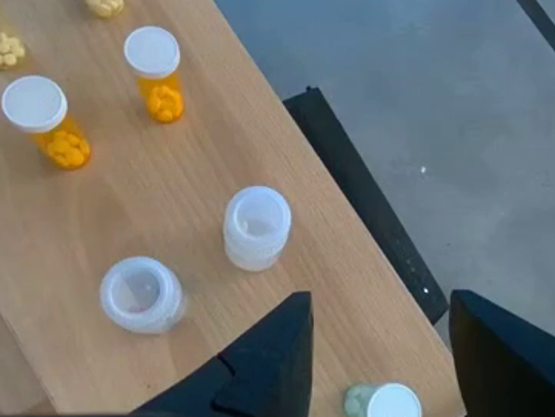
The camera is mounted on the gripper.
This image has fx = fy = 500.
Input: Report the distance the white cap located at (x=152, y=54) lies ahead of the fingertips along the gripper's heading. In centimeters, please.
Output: 17.5 cm
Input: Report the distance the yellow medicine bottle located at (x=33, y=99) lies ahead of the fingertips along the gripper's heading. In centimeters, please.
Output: 13.8 cm
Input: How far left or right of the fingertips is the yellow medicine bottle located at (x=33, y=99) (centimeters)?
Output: left by 15.5 cm
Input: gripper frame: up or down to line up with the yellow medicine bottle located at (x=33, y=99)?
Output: up
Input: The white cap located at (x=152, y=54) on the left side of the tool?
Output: yes
